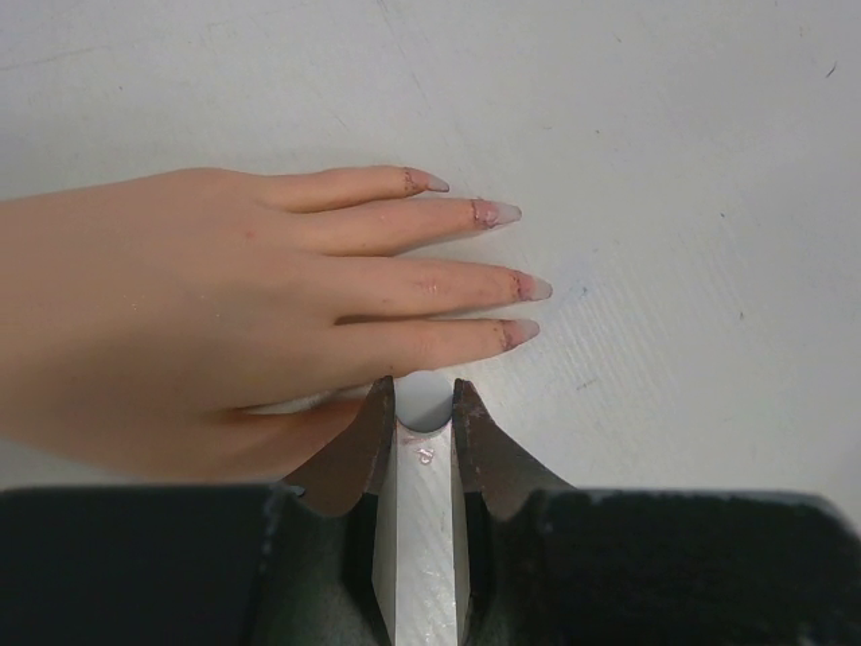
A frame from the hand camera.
1. Estimate depth: the small whitish round cap seen at (423,393).
about 12.8 cm
2. Measure the width of the small whitish round cap seen at (423,393) from the image.
about 1.3 cm
